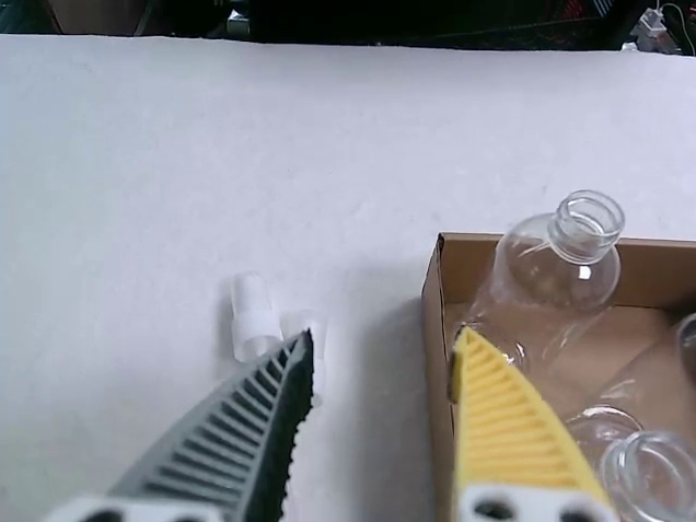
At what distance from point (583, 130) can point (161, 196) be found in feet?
0.906

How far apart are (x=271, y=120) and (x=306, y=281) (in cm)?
12.3

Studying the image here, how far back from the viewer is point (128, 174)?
29.0 cm

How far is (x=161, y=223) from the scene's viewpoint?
0.274 metres

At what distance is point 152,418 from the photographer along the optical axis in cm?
21.8

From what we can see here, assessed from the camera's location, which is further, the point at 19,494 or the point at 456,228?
the point at 456,228

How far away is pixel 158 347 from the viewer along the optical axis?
0.236 m

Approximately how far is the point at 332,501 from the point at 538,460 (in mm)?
142

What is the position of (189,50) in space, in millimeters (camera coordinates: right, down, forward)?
(-113, -150, 353)

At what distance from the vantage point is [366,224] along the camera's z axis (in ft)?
0.935

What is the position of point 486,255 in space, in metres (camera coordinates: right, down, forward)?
(0.062, -0.002, 0.225)

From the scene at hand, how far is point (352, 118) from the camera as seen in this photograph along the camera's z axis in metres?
0.330

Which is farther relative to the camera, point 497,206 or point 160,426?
point 497,206

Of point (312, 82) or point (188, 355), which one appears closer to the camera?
point (188, 355)

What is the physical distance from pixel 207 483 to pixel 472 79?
0.336 meters

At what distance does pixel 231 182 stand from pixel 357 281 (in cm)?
9.8

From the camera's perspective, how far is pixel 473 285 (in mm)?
244

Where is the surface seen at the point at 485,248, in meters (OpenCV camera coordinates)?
(0.061, -0.005, 0.222)

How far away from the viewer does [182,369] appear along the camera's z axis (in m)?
0.231

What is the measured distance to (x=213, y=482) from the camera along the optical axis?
8.3 centimetres

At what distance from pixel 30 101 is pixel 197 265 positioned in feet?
0.570
